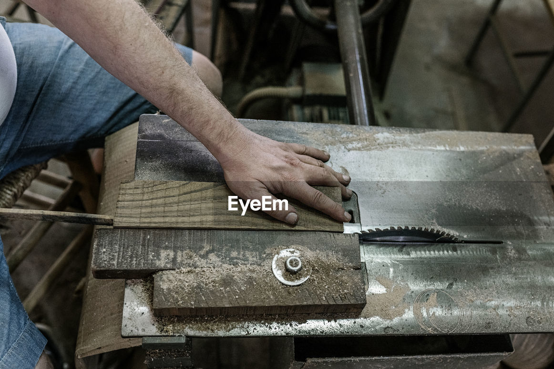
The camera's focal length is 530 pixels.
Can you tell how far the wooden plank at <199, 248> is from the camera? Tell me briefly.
Roughly 25.3 in from the viewpoint.
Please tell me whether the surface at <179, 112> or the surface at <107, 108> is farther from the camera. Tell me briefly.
The surface at <107, 108> sits farther back.
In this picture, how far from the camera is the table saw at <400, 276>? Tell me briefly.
27.4 in.
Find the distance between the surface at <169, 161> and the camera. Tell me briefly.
It's roughly 28.9 in from the lens.
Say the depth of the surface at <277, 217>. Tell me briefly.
Around 26.5 in.
